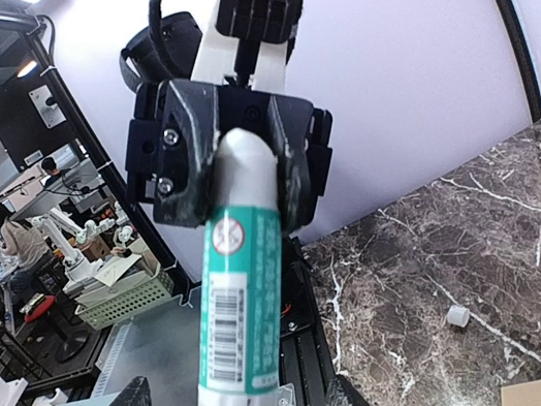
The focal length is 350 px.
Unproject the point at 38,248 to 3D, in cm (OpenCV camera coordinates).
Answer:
(-207.6, 40.1, 268.9)

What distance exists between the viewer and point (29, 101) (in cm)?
71.4

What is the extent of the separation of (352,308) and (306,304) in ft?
0.27

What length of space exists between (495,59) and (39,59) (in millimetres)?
1047

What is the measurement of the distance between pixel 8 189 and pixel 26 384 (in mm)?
3735

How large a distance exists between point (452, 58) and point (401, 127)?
21.2cm

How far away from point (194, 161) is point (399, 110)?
722 mm

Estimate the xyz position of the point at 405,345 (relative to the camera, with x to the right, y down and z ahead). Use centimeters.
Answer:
(17.8, 18.1, 41.2)

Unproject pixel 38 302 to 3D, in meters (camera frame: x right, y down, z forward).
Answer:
(-1.885, 0.810, 2.382)

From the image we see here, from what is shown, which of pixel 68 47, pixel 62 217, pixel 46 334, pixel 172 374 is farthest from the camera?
pixel 46 334

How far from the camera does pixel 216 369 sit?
0.09 metres

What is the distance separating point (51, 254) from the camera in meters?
2.73

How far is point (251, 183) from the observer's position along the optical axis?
0.333 ft

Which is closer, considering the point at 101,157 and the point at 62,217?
the point at 101,157

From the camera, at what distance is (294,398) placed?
0.42 m

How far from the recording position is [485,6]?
0.66 m

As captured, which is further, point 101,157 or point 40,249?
point 40,249

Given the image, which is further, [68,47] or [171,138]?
[68,47]

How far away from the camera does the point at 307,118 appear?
0.455 ft

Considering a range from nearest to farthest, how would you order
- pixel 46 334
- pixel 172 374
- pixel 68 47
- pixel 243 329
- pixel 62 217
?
pixel 243 329, pixel 172 374, pixel 68 47, pixel 62 217, pixel 46 334

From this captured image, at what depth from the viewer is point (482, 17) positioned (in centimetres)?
66.4

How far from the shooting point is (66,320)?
8.832ft

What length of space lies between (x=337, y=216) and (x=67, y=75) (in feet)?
2.23
